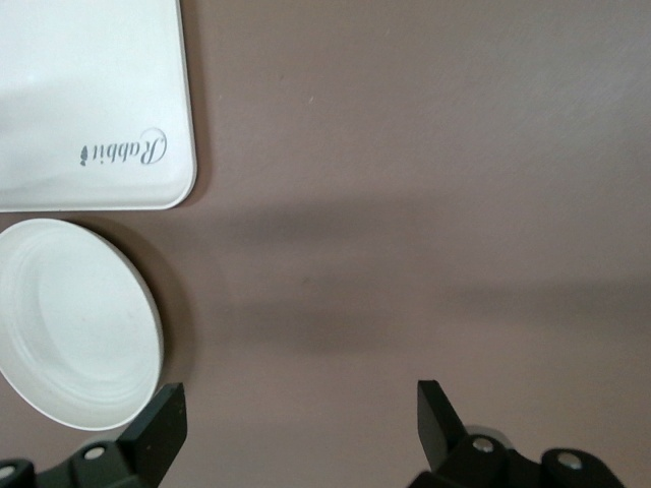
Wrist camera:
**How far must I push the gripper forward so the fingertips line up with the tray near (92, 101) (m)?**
about 0.165 m

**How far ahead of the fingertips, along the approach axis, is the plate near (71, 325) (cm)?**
about 19.9 cm

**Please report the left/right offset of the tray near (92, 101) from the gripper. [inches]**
left 6.9 in

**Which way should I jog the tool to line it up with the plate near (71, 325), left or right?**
left

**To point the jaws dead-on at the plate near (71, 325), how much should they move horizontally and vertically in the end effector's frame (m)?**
left 0.226 m and down 0.038 m

